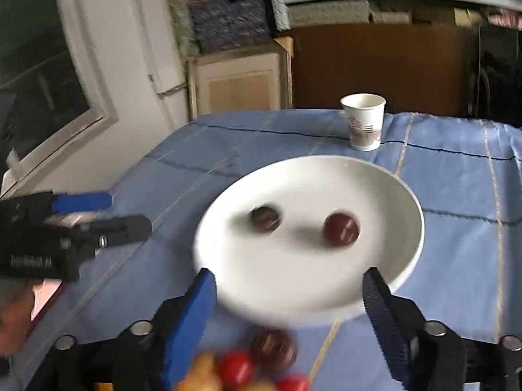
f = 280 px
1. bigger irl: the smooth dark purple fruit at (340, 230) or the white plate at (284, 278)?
white plate
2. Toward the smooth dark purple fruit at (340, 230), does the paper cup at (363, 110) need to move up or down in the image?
down
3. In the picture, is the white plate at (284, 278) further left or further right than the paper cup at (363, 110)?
left
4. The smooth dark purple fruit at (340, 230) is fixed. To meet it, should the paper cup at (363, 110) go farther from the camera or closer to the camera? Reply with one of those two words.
closer
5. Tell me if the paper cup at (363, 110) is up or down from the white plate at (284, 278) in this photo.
up
